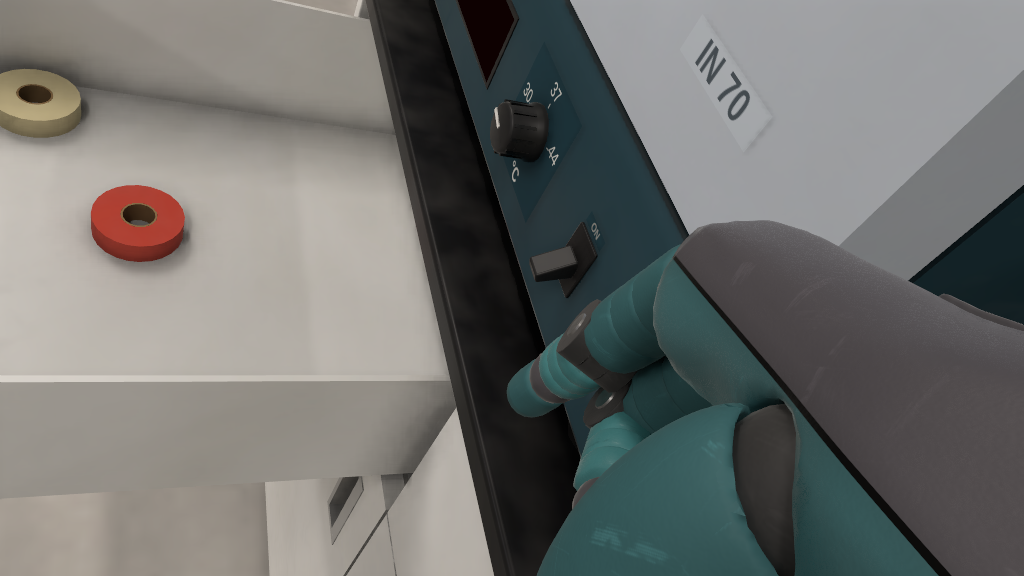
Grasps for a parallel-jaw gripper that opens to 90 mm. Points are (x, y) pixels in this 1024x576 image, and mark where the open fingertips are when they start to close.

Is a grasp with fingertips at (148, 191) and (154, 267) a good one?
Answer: Yes

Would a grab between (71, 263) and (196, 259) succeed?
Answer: No

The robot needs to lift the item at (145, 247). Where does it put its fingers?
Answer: [[75, 223], [196, 231]]

